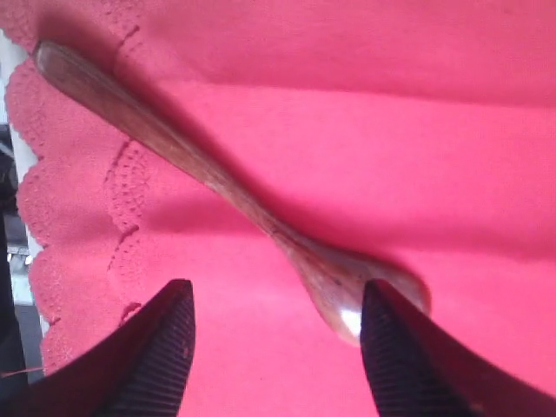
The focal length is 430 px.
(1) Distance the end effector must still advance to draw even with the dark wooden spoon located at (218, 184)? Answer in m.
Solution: 0.051 m
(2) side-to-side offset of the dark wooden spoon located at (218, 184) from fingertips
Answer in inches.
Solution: 0.9 in to the left
